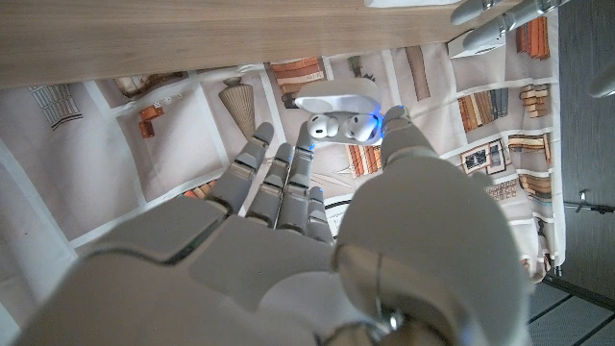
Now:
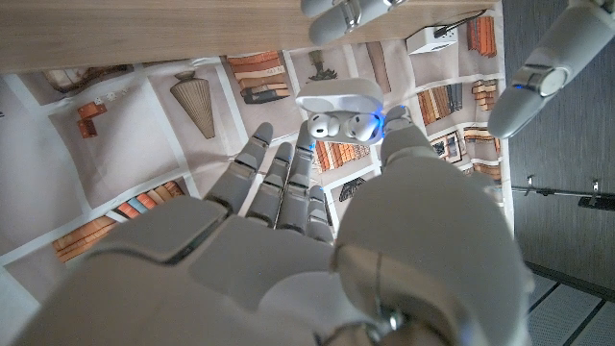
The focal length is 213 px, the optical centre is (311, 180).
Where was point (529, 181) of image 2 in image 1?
[582, 196]
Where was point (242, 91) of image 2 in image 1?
[283, 96]
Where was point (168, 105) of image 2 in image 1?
[216, 109]
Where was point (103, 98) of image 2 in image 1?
[161, 102]
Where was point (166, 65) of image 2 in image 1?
[217, 72]
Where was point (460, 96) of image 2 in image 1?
[506, 102]
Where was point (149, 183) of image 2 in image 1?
[195, 180]
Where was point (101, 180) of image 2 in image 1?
[156, 176]
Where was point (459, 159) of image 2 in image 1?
[503, 168]
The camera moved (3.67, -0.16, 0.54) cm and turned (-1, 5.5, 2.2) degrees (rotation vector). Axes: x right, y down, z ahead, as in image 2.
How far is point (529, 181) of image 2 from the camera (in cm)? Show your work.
In image 1: (582, 196)
Lens distortion: small
Corrected for the turn = (582, 196) rotated by (1, -5.5, -2.2) degrees = (534, 182)
Parallax in x = 534 - 529 = 5 px, too small to triangulate
Depth ≈ 146.1 cm
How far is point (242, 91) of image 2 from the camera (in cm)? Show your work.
In image 1: (283, 96)
Lens distortion: small, but non-square pixels can throw off triangulation
Depth ≈ 50.4 cm
